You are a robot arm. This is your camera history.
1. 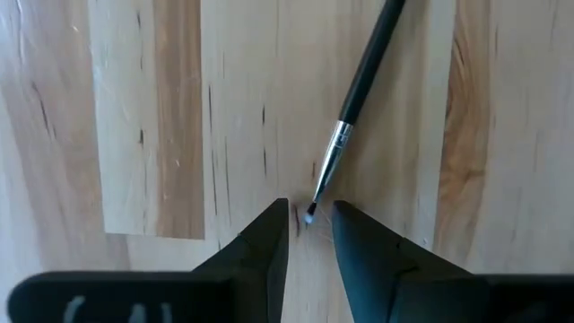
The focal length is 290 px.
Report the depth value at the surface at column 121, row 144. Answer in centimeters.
11.5 centimetres
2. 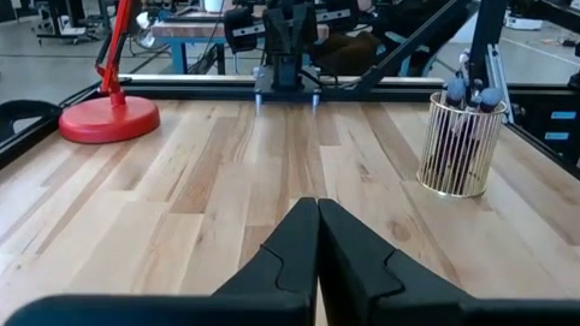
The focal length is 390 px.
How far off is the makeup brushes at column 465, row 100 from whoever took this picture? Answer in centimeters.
40.2 centimetres
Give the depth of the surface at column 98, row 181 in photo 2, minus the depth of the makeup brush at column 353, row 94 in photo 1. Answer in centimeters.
36.6 centimetres
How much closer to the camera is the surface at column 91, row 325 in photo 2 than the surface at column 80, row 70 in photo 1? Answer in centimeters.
7.8 centimetres
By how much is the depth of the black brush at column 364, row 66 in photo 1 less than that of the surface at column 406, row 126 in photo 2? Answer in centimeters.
53.6 centimetres
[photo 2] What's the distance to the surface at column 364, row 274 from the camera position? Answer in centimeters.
6.6 centimetres
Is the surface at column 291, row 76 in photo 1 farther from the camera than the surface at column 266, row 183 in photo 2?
no
